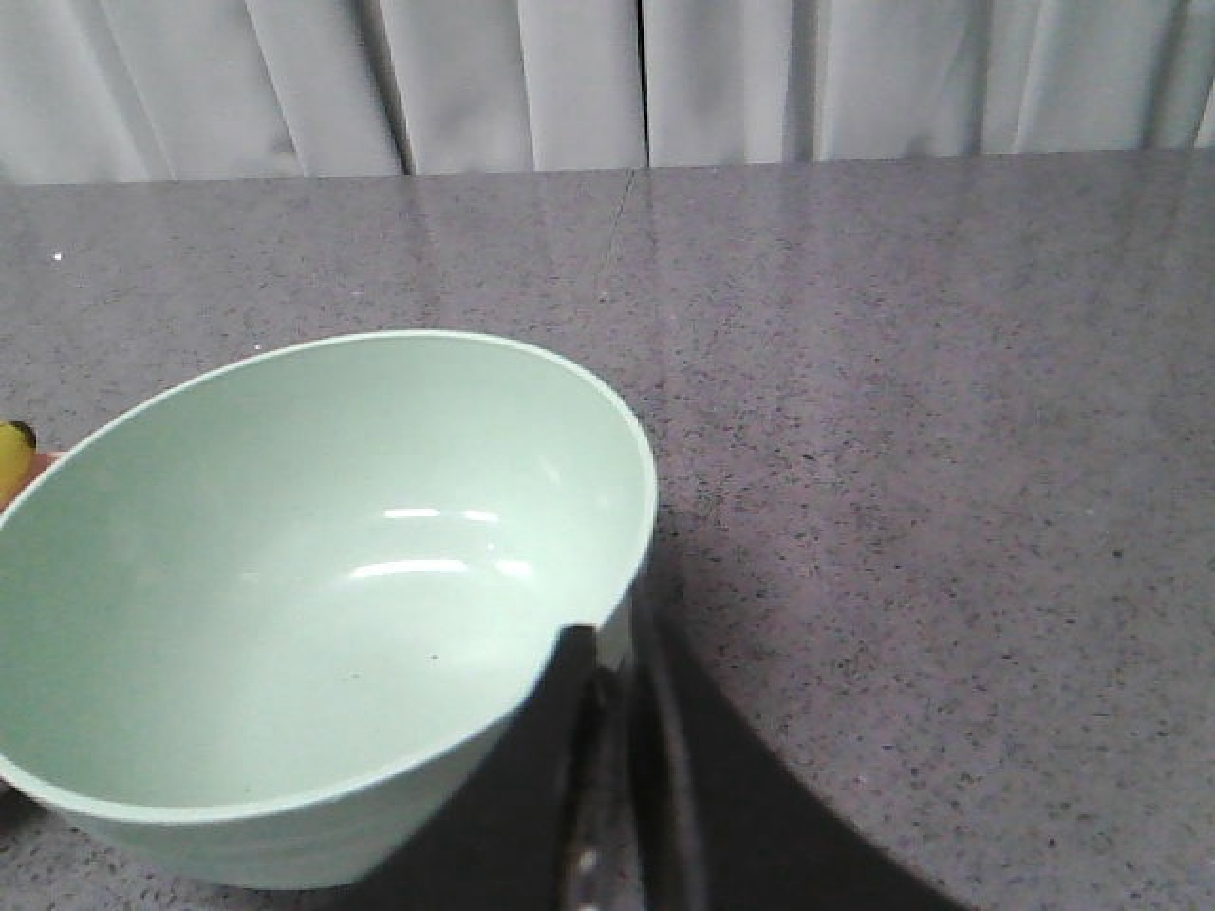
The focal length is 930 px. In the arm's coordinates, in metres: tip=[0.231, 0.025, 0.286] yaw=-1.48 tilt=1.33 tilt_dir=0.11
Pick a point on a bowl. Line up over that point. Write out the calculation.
Bowl: at (293, 587)
Where the gripper would land: below the image
Error right in the image ≈ -0.138 m
Error up in the image ≈ 0.183 m
Image right, in the arm's axes = (cos(yaw), sin(yaw)) = (cos(-1.48), sin(-1.48)) = (0.091, -0.996)
Image up, in the arm's axes = (-sin(yaw), cos(yaw)) = (0.996, 0.091)
Move = error right × image right + error up × image up = -0.138 × (0.091, -0.996) + 0.183 × (0.996, 0.091) = (0.170, 0.154) m
Target = tip + move = (0.231, 0.025) + (0.170, 0.154) = (0.401, 0.179) m
Distance to move = √(0.170² + 0.154²) = 0.229 m
Lined up to begin with (within 0.02 m)? 0.229 ≥ 0.02, so no
